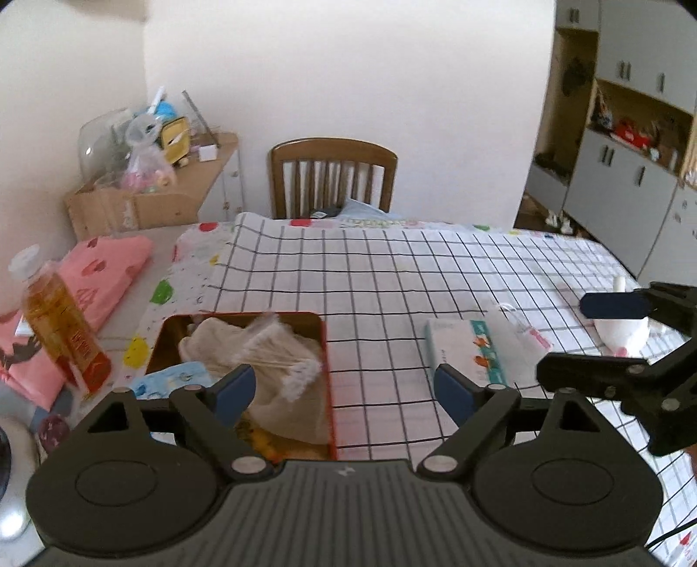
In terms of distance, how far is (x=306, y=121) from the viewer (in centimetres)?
110.0

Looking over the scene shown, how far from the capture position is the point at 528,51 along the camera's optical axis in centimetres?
93.8

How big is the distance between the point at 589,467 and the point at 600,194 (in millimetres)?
2805

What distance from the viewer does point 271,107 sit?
104.3 cm

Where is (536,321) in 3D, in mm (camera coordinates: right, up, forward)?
(302, -50, 453)

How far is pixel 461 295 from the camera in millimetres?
491

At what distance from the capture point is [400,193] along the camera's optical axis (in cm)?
133.6

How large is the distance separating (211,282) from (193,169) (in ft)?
1.826

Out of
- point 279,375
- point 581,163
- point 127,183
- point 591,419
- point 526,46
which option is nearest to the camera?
point 591,419

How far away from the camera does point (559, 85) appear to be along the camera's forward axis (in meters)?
2.211

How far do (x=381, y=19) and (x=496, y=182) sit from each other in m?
0.879

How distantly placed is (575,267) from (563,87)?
3031mm

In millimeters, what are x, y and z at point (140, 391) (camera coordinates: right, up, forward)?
(-189, -93, 248)

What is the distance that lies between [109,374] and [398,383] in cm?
36.8

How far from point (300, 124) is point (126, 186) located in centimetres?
72.1

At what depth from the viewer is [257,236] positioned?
56.3 cm

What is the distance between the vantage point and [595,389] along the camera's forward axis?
9.8 centimetres

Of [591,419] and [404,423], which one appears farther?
[404,423]

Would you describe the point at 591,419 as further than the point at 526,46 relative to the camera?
No

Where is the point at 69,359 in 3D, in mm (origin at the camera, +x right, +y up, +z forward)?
(-312, -78, 264)

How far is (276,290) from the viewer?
47.9cm

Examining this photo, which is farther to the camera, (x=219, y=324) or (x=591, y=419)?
(x=219, y=324)

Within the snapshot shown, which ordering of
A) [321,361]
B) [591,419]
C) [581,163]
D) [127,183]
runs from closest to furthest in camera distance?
[591,419] < [321,361] < [127,183] < [581,163]
